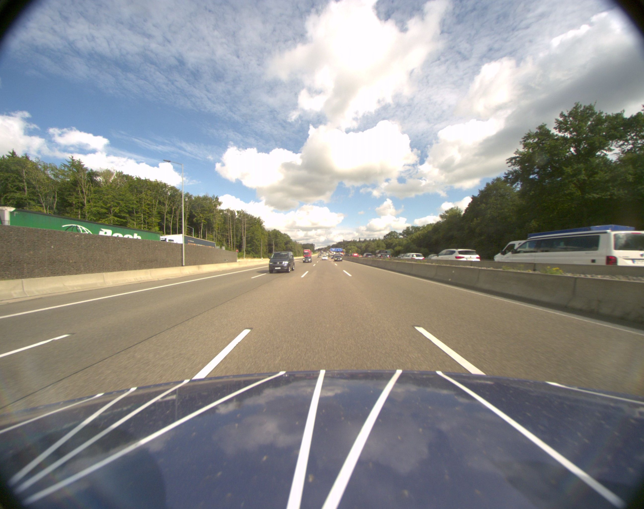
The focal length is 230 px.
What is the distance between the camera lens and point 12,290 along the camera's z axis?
368 inches

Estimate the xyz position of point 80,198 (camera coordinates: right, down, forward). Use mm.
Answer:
(-76815, -18323, 71468)

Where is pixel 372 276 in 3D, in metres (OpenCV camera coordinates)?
(3.50, 1.37, 16.19)

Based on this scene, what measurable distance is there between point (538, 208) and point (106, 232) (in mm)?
63050

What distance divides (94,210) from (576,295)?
314 feet

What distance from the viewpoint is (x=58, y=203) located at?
66587 mm

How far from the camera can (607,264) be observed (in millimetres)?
7263

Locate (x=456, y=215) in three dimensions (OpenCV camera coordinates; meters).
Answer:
(41.79, -13.09, 71.04)

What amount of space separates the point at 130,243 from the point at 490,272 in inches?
1006

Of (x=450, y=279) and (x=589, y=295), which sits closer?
(x=589, y=295)

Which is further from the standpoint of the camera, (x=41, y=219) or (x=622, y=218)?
(x=622, y=218)

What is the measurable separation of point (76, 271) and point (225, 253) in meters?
26.9

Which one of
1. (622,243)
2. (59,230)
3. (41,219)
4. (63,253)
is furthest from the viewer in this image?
(59,230)

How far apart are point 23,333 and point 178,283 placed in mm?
10216

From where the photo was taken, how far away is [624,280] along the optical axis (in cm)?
572

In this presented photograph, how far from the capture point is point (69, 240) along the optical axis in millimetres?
14785

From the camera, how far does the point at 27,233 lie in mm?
12679

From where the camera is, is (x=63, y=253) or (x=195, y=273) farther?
(x=195, y=273)

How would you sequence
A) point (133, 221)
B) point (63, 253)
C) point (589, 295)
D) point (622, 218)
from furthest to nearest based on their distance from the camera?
point (133, 221) → point (622, 218) → point (63, 253) → point (589, 295)

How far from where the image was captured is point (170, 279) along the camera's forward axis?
59.5 ft

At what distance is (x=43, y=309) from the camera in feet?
27.0

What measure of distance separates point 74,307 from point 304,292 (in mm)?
8560

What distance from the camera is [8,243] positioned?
39.2 feet
